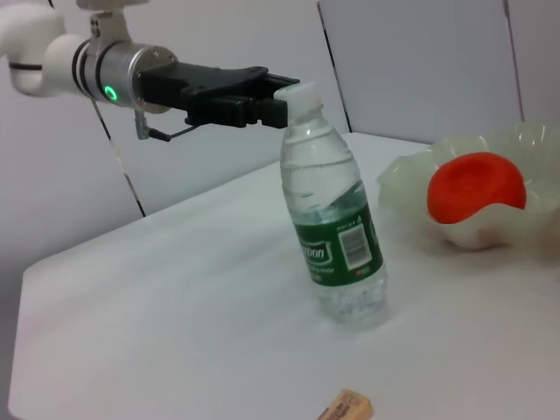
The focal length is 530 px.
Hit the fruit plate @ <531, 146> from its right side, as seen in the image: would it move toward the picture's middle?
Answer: Yes
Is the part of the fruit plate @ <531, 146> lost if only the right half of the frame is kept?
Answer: No
